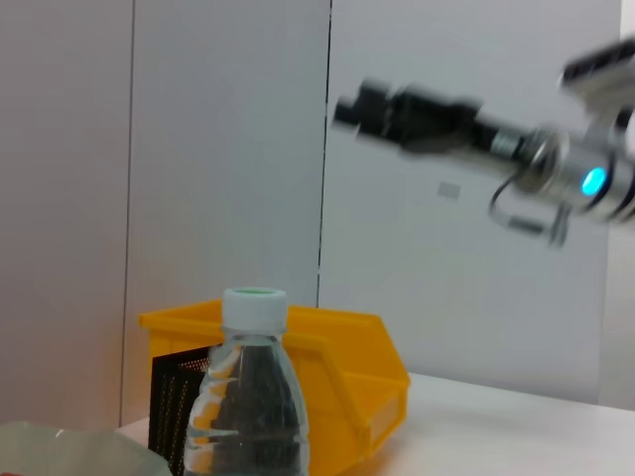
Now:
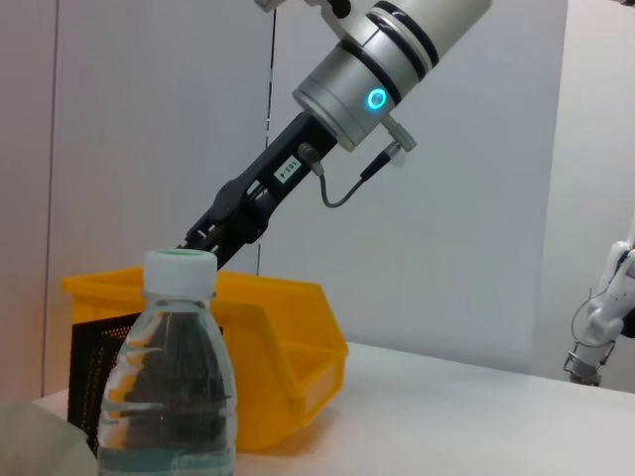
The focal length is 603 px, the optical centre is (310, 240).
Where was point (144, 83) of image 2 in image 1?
[209, 129]
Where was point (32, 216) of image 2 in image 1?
[111, 257]
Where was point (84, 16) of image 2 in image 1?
[156, 71]
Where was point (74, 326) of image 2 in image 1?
[154, 359]
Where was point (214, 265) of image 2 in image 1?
[286, 302]
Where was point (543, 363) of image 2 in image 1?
[615, 393]
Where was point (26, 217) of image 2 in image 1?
[106, 258]
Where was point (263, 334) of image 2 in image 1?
[327, 365]
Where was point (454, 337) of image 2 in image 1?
[518, 367]
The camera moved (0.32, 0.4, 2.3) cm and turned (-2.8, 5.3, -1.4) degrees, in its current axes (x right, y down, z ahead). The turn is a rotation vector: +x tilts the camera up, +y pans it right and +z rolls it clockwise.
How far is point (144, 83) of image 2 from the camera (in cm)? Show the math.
Same point in image 1: (209, 129)
Lens distortion: small
Without the rotation = (209, 129) rotated by (2.8, -5.3, 1.4) degrees = (152, 92)
Disparity in y = 92 - 83 = 9 px, too small to triangulate
Estimated depth ≈ 66.8 cm
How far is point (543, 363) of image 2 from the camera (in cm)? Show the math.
Same point in image 1: (615, 393)
Lens distortion: small
Without the rotation = (615, 393) rotated by (2.8, -5.3, 1.4) degrees = (542, 363)
Disparity in x = 542 - 543 = -1 px, too small to triangulate
Estimated depth ≈ 261.6 cm
